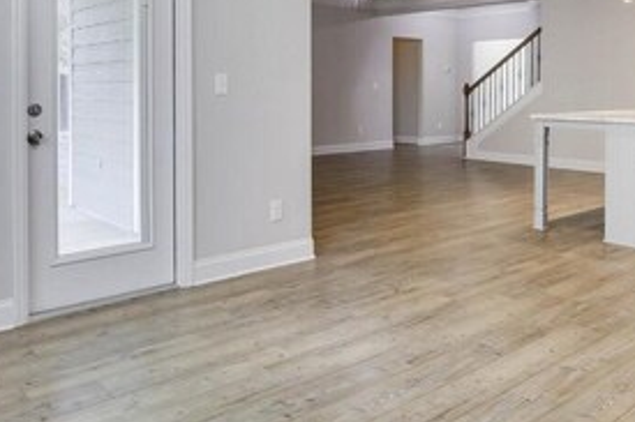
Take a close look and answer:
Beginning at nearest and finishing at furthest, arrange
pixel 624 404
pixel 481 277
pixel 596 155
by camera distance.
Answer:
pixel 624 404, pixel 481 277, pixel 596 155

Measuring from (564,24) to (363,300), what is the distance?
21.2 ft

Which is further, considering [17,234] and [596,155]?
[596,155]

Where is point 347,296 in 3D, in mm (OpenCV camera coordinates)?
(170, 446, 3786)

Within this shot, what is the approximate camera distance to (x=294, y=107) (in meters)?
4.30

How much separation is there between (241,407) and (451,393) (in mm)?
786

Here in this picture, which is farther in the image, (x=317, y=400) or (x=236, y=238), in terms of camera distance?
(x=236, y=238)

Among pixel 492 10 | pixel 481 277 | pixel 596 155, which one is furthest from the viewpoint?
pixel 492 10

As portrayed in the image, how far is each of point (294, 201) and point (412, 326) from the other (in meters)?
1.37

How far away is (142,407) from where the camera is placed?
2.59 m

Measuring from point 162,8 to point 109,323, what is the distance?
5.48ft

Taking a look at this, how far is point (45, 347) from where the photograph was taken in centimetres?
313

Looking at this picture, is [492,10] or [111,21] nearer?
[111,21]

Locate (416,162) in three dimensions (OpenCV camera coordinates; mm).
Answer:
(1476, -751, 9857)

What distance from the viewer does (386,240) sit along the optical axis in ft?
16.5

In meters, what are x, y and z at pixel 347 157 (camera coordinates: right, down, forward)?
(0.49, -0.88, 10.63)

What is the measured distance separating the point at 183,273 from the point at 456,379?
5.81ft

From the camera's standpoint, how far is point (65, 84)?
3361mm

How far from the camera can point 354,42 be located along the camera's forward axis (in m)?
11.4

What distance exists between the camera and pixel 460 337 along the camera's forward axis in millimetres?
3181

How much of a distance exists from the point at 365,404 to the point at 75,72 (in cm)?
216

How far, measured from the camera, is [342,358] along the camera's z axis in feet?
9.77

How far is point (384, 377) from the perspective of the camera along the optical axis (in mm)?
2796
